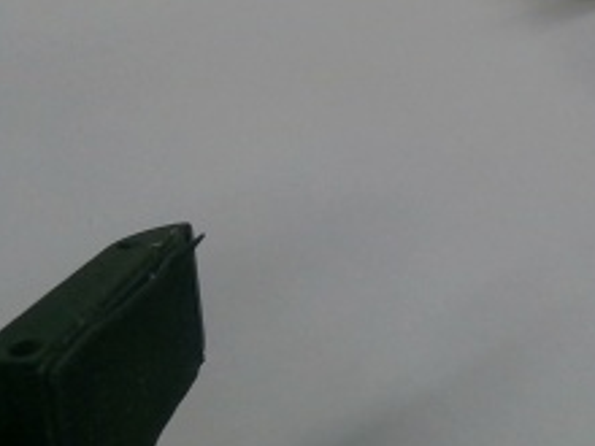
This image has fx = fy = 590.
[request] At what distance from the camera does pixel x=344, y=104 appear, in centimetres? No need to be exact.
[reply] 23
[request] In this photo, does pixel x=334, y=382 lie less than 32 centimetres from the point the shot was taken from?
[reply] Yes.
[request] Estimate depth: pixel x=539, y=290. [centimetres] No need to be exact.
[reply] 16
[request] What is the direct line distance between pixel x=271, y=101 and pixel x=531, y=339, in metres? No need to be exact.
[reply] 0.13
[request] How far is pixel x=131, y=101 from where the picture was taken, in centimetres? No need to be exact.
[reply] 23
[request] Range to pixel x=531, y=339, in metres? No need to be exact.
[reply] 0.15
